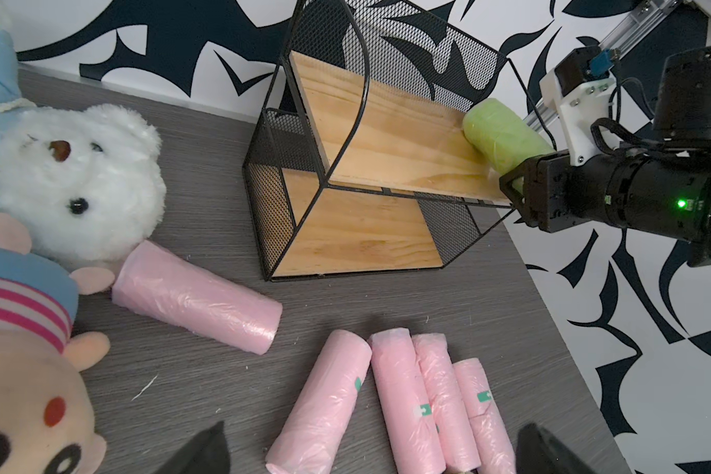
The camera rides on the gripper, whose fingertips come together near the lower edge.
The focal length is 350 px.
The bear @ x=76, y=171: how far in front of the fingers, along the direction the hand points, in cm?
18.2 centimetres.

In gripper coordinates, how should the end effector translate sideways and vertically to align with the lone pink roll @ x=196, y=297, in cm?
Left by 14.8 centimetres / down by 8.0 centimetres.

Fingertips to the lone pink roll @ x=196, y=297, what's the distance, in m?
0.255 metres.

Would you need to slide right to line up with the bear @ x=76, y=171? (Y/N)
N.

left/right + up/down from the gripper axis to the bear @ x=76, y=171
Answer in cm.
Left by 20.6 centimetres / up by 2.7 centimetres.

